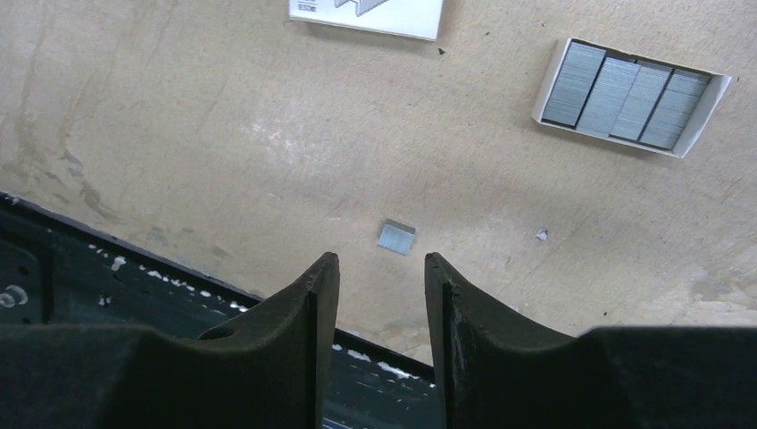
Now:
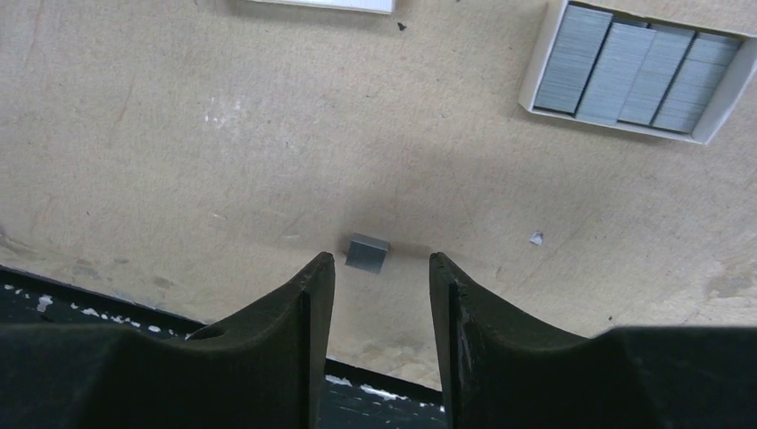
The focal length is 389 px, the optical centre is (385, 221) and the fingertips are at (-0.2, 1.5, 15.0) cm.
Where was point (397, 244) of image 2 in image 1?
[423, 231]
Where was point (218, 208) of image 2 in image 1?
[276, 189]
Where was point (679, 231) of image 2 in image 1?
[666, 237]
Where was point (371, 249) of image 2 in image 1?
[401, 234]
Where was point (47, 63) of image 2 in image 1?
[163, 64]
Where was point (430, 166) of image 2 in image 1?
[456, 165]
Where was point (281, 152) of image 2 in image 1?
[335, 145]
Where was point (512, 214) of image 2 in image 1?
[522, 211]
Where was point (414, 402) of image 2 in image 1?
[425, 383]
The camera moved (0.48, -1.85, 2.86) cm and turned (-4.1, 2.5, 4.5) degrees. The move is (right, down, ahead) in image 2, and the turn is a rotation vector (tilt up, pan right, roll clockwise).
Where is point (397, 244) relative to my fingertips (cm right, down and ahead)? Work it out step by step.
Match in image 1: (423, 231)
Lens distortion: small
Without the rotation = (423, 231) rotated by (4.1, -2.5, -4.5) degrees = (406, 201)
Parallax in y = 201 - 244 = -43 px
Pixels from centre = 201 - 221 = -20 px
Depth = (focal length * move down - pixels from centre * move ahead) / parallax = (389 * (-1.85) - (-20) * 2.86) / (-43) = (-719.65 - (-57.2)) / (-43) = -662.45 / (-43) = 15.4 cm
Right of the camera = (x - centre x) * depth / focal length = (397 - 385) * 15.4 / 389 = 0.5 cm
Down from the camera = (y - centre y) * depth / focal length = (244 - 221) * 15.4 / 389 = 0.9 cm
From the fingertips = (right, down, depth) - fingertips = (0.5, 0.9, 15.4) - (-0.2, 1.5, 15.0) = (0.7, -0.6, 0.4) cm
Between the fingers? maybe
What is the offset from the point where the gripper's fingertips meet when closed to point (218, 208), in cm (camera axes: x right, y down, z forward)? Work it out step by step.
Match in image 1: (276, 189)
Lens distortion: small
Without the rotation = (276, 189) rotated by (4.1, -2.5, -4.5) degrees = (253, 170)
Parallax in y = 170 - 208 = -38 px
Pixels from centre = 170 - 221 = -51 px
Depth = (focal length * move down - pixels from centre * move ahead) / parallax = (389 * (-1.85) - (-51) * 2.86) / (-38) = (-719.65 - (-145.86)) / (-38) = -573.79 / (-38) = 15.1 cm
Right of the camera = (x - centre x) * depth / focal length = (218 - 385) * 15.1 / 389 = -6.5 cm
Down from the camera = (y - centre y) * depth / focal length = (208 - 221) * 15.1 / 389 = -0.5 cm
From the fingertips = (right, down, depth) - fingertips = (-6.5, -0.5, 15.1) - (-0.2, 1.5, 15.0) = (-6.3, -2.0, 0.1) cm
Between the fingers? no
